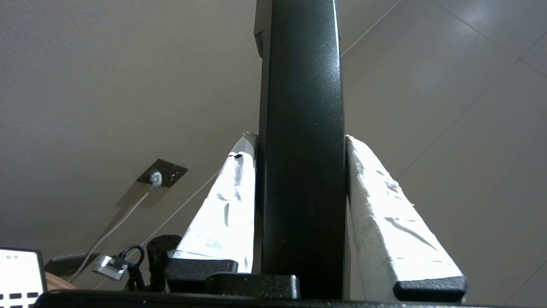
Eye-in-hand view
Let me know the depth of point (55, 173).
(a) 54cm
(b) 106cm
(c) 76cm

(a) 54cm

Which one is more distant from the lens: point (309, 16) or point (30, 178)?
(a) point (30, 178)
(b) point (309, 16)

(a) point (30, 178)

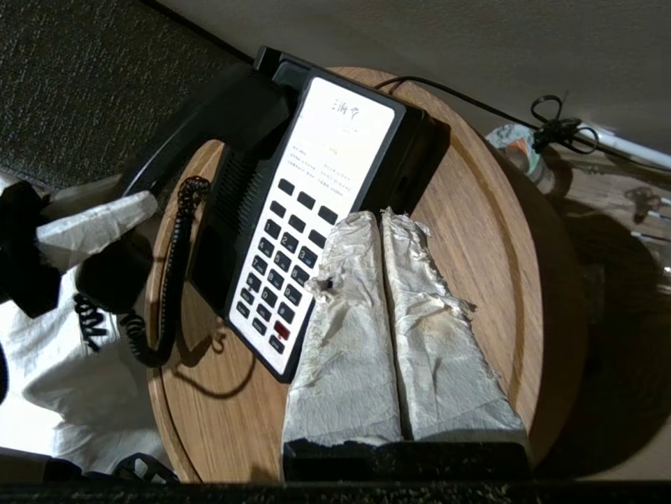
Let me know the depth of point (372, 355).
(a) 8cm
(b) 11cm

(a) 8cm

Which one is more distant from the lens: point (77, 48) or point (280, 95)?
(a) point (280, 95)
(b) point (77, 48)

(b) point (77, 48)

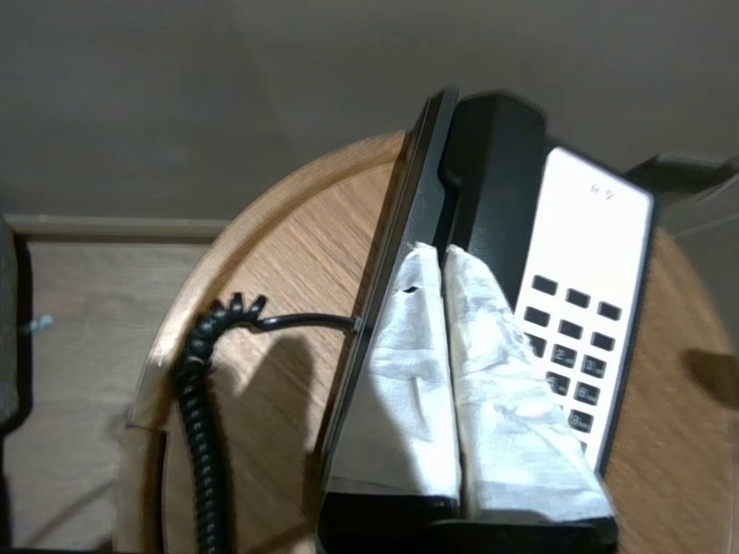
Let me know the depth of point (193, 91).
(a) 141cm
(b) 64cm
(c) 43cm
(d) 95cm

(c) 43cm

Which one is more distant from the lens: point (156, 36) or point (288, 405)?
(a) point (156, 36)
(b) point (288, 405)

(a) point (156, 36)

